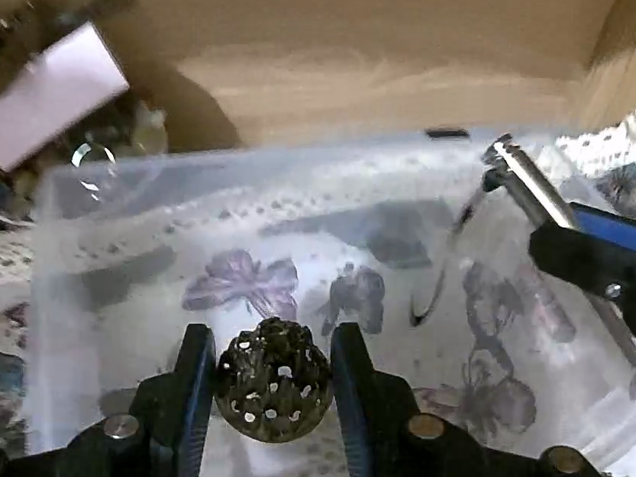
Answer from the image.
**Question:** Using the cylinder as the anchor, say whether the small bronze openwork ball is right or left of it in the image.
**Answer:** left

**Question:** Hey, quick question: would the small bronze openwork ball be too wide for the gripper if the fingers open to 0.66 in? True or false?
**Answer:** true

**Question:** Which way does the small bronze openwork ball need to move relative to the camera to reach the cylinder, farther or closer?
**Answer:** farther

**Question:** Down or up in the picture: which way must the cylinder go to end up at the small bronze openwork ball?
**Answer:** down

